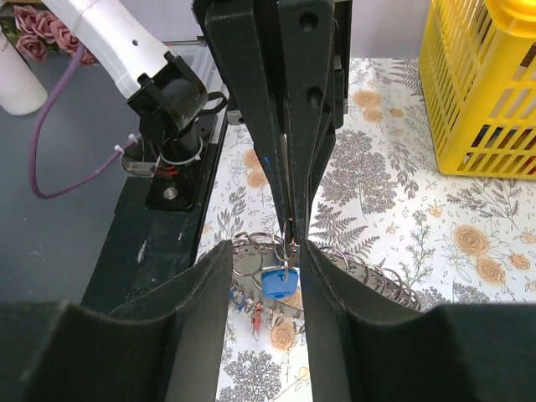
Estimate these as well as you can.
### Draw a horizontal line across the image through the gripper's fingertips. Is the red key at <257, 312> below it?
yes

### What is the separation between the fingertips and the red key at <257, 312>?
about 9.5 in

